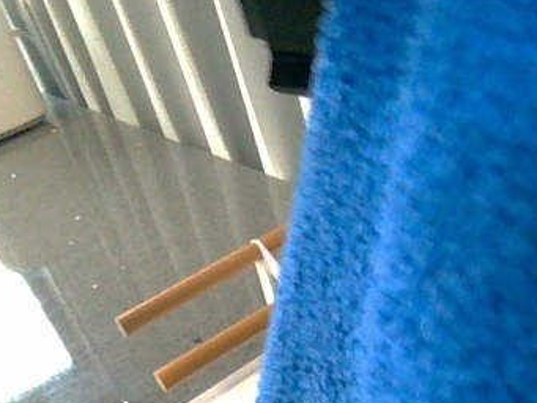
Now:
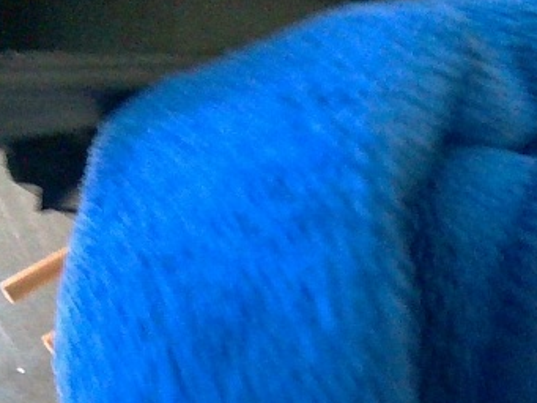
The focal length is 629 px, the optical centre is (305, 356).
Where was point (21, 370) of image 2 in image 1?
[125, 402]
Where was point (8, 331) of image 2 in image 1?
[114, 363]
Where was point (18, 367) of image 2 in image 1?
[122, 399]
